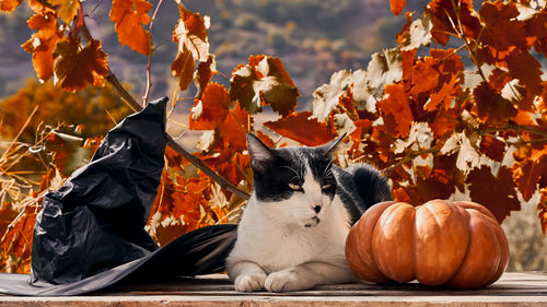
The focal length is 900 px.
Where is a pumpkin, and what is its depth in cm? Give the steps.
Position in the image: (428, 244)
Edges: (346, 241), (508, 247)
Size in the image = sqrt((508 - 346)^2 + (247 - 241)^2) = 162 px
Actual size ≈ 23.4 cm
Distance = focal length * actual size / size in the image = 900 * 23.4 / 162 = 130.0 cm
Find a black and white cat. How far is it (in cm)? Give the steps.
Position in the image: (299, 217)
Edges: (251, 290), (342, 137)
Size in the image = sqrt((342 - 251)^2 + (290 - 137)^2) = 178 px
Actual size ≈ 27.9 cm
Distance = focal length * actual size / size in the image = 900 * 27.9 / 178 = 141.1 cm
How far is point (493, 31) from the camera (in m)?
1.50
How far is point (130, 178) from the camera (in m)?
1.49
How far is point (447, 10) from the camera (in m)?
1.57
